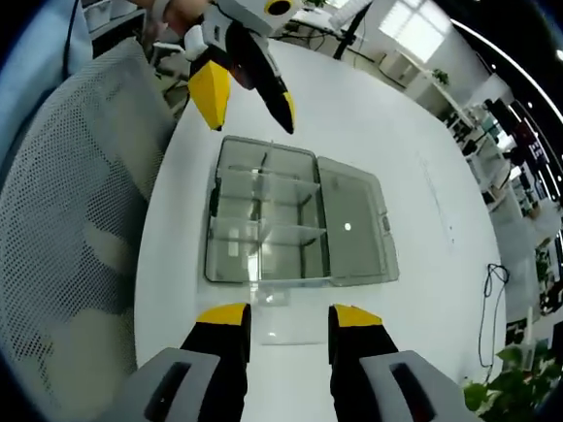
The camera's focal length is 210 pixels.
I need to know which is nearer the camera, pixel column 438, row 107 or the loose divider @ column 279, row 329.
The loose divider @ column 279, row 329.
What distance is there between the loose divider @ column 279, row 329 and pixel column 283, row 179? Measure in centimetres.
Roughly 15.9cm.
How far from the camera would you say pixel column 258, row 342 is? Measure in centimetres.
Roughly 17.9cm.
Estimate the distance between the camera and pixel column 133, row 92. Measure in centimetres.
Roughly 17.9cm.
Could you estimate how far pixel column 283, row 179 is from the camera? Measure in centimetres.
Roughly 21.2cm.
Along the viewing direction, how far away is pixel column 363, row 57? Measure in centimetres.
Roughly 347.4cm.
